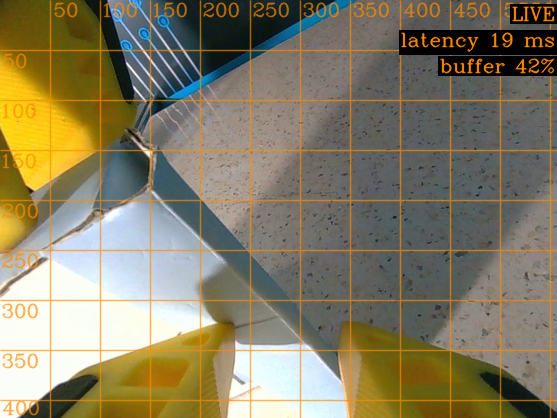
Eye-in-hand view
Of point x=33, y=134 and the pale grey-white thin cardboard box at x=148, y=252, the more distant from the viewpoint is point x=33, y=134.
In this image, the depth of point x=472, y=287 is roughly 5.8 in.
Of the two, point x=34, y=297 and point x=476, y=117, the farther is point x=476, y=117.
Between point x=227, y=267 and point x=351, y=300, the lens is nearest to point x=227, y=267.
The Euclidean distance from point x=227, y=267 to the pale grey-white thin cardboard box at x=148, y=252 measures 0.7 in.
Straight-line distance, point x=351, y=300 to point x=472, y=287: 2.2 in.
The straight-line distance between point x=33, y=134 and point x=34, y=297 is 1.8 in.
